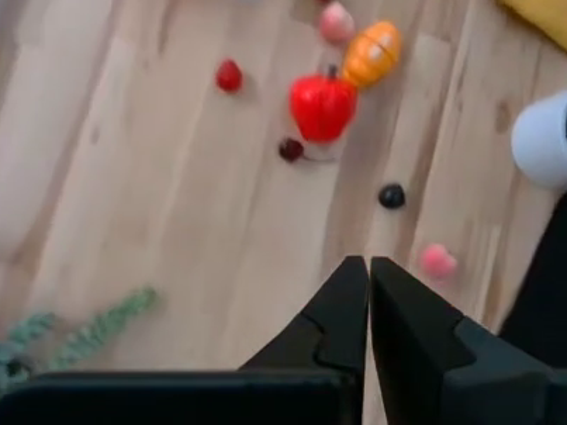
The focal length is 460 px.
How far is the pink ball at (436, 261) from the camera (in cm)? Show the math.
Physical span ≈ 3.6 cm
Endpoints: (424, 249), (451, 276)
Apparent span = √((451 − 424)² + (276 − 249)²) = 38 px
Depth = focal length × physical span / apparent span = 460 × 3.6 / 38 = 43.6 cm
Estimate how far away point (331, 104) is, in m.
0.379
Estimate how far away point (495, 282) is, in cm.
45.1
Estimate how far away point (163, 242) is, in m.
0.386
